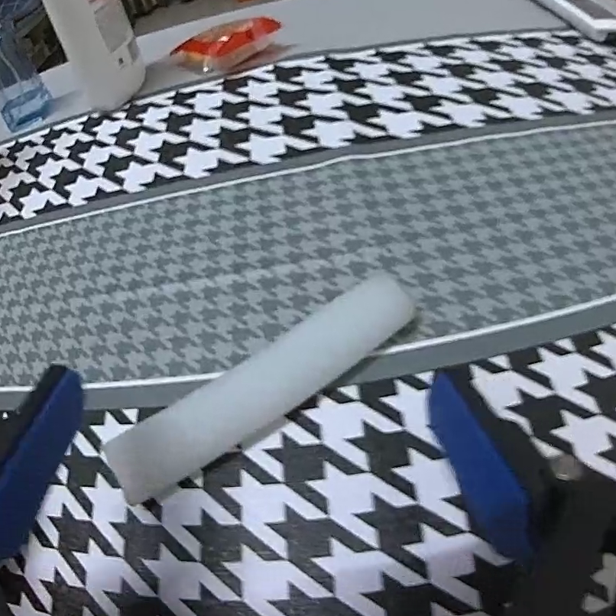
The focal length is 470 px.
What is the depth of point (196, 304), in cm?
17.6
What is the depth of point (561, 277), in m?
0.142
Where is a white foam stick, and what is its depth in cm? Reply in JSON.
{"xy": [196, 429], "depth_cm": 12.8}
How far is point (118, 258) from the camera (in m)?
0.206
